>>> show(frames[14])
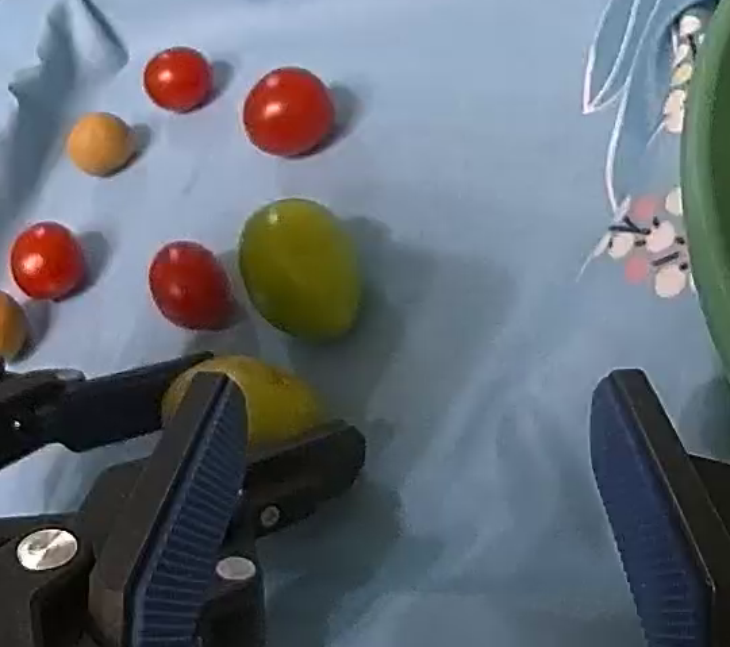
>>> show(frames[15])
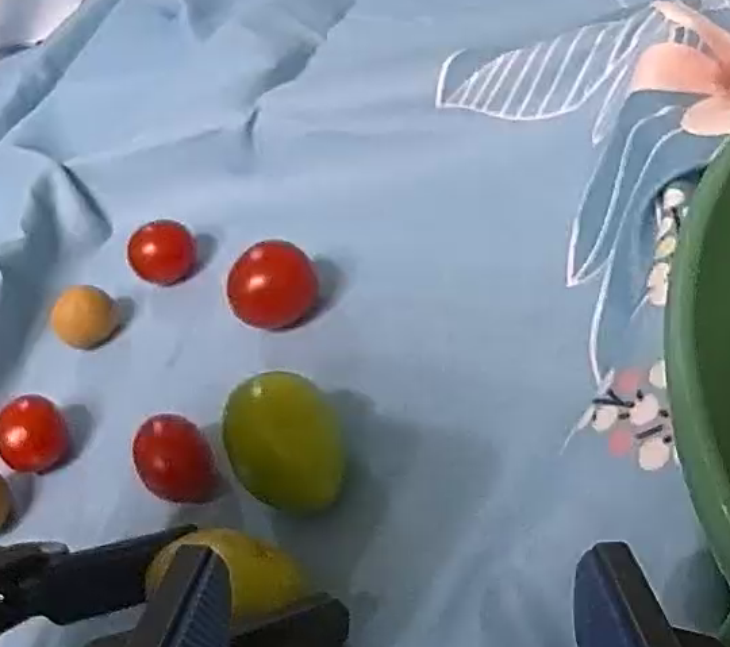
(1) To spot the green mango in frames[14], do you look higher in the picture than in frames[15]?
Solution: Yes
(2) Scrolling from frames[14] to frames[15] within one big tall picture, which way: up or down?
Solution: Up
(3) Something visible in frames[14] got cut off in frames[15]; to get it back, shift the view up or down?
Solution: Down
